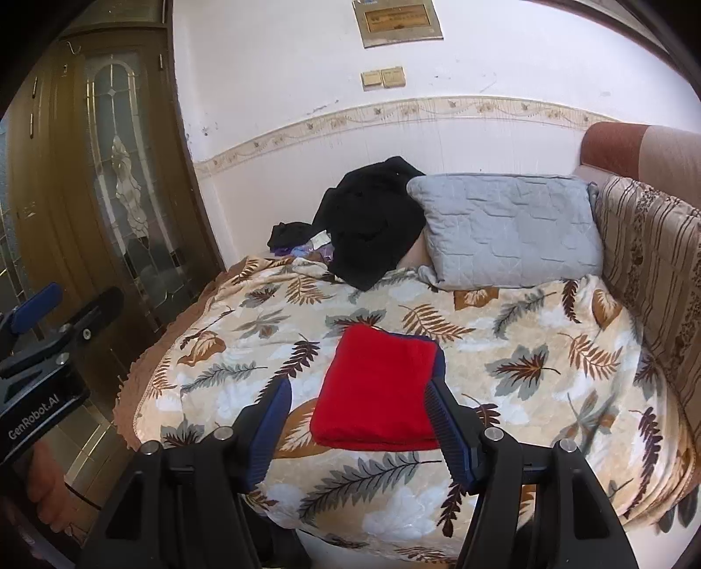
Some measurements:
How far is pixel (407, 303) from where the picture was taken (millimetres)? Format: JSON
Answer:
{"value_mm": 687}
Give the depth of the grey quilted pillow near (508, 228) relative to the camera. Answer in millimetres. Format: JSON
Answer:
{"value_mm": 625}
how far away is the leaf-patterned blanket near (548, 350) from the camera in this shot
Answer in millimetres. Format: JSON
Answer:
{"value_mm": 441}
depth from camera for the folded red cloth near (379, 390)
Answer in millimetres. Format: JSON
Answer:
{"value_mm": 399}
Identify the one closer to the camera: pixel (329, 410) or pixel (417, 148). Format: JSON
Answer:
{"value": "pixel (329, 410)"}
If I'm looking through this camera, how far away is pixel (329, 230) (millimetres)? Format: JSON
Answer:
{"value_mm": 1019}
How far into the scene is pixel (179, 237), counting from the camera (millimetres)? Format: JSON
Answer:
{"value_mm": 1127}
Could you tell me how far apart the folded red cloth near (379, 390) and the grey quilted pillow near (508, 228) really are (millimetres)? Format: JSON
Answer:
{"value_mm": 562}
